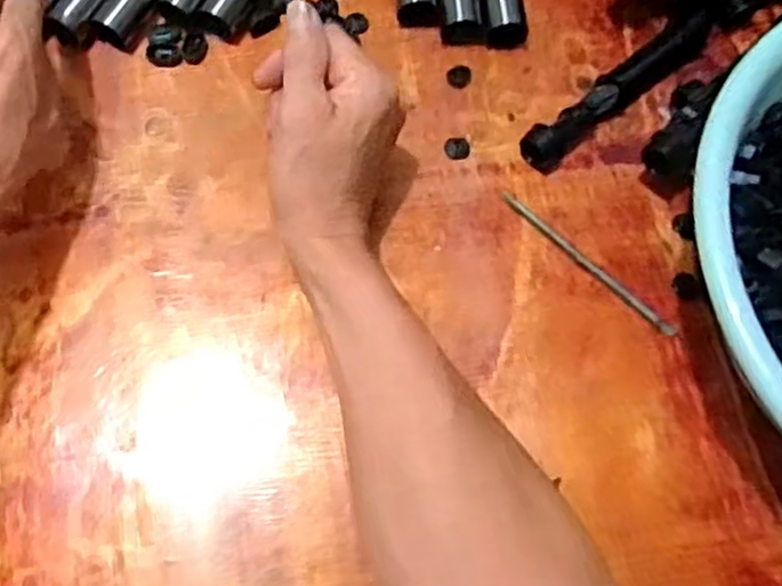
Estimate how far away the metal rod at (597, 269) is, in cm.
44.1
